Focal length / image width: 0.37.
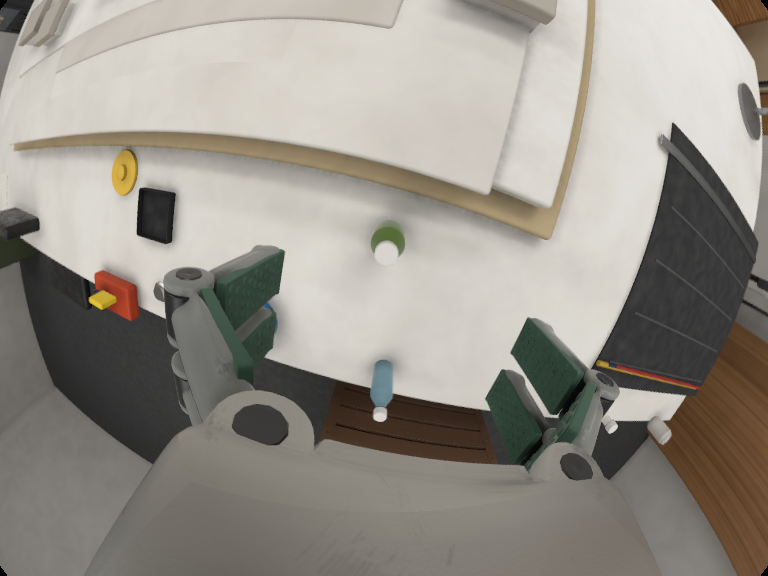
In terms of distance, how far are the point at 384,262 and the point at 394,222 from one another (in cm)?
15.1

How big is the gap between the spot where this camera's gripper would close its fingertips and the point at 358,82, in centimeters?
39.0

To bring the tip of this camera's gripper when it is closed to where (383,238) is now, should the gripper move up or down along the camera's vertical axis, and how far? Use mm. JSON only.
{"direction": "up", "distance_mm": 89}

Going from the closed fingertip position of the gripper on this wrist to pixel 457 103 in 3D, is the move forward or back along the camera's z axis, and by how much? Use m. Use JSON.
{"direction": "forward", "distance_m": 0.220}

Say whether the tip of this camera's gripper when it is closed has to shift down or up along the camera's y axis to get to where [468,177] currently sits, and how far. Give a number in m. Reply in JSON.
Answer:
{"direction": "up", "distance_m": 0.183}

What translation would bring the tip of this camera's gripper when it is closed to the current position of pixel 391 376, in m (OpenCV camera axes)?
(0.009, 0.160, 0.440)

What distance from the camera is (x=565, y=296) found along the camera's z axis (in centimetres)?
54.8

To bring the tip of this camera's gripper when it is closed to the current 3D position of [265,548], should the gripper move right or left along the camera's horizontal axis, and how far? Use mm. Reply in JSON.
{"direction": "left", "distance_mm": 18}

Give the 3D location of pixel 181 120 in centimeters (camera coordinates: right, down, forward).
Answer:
(-36.1, -29.9, 35.7)

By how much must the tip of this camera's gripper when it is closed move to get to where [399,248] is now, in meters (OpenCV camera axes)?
(0.016, -0.076, 0.269)

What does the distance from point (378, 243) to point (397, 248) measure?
3.4cm

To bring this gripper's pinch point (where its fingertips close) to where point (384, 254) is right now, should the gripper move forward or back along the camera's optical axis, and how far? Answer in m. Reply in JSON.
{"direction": "forward", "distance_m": 0.226}

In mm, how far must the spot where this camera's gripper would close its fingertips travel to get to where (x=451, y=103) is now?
376

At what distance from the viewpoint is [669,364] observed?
601 mm

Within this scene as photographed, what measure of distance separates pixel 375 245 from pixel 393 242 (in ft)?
0.124

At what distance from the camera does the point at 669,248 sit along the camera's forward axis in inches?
18.94

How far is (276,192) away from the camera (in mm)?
503

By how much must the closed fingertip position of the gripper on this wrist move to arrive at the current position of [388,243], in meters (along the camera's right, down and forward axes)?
(0.000, -0.076, 0.221)

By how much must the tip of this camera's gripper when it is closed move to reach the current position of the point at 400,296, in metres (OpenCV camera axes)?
(0.027, -0.004, 0.436)

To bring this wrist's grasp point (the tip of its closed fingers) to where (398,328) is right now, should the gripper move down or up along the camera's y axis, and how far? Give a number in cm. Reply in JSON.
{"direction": "down", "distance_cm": 6.3}
